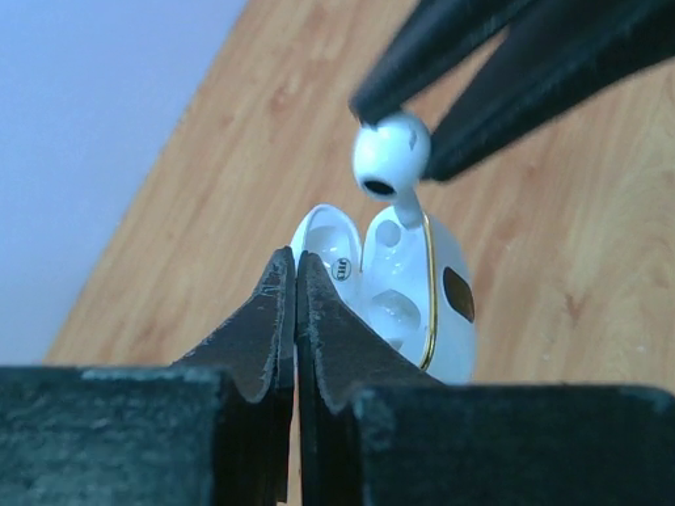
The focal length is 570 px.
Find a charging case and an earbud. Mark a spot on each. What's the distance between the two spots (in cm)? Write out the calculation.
Charging case: at (399, 275), depth ≈ 14.9 cm
Earbud: at (392, 144), depth ≈ 11.0 cm
Gap in the image plane ≈ 3.2 cm
Depth gap = 14.9 - 11.0 = 3.9 cm
Distance = √(gap in the image plane² + depth gap²) = √(3.2² + 3.9²) = 5.0 cm
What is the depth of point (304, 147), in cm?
57.4
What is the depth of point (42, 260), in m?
0.614
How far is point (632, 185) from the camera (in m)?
0.388
